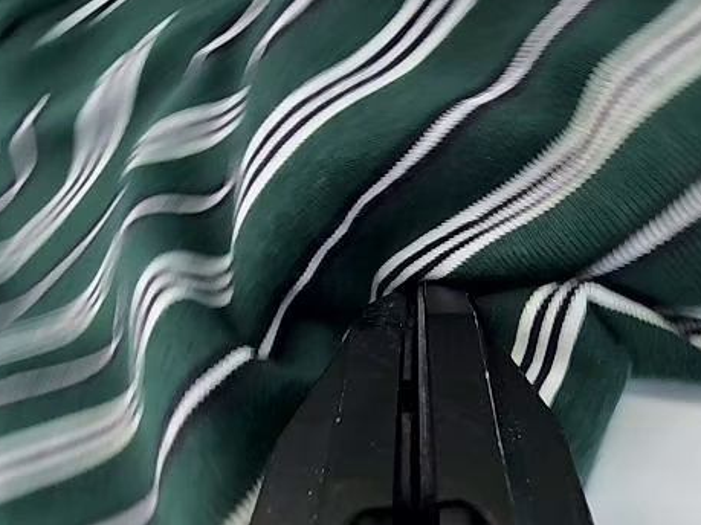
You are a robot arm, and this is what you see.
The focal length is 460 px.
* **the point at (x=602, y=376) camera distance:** 8 centimeters.
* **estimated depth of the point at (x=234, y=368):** 9 centimeters.
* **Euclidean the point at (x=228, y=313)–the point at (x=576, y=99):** 8 centimeters.
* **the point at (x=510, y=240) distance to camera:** 8 centimeters.
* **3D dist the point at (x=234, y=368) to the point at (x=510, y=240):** 6 centimeters.
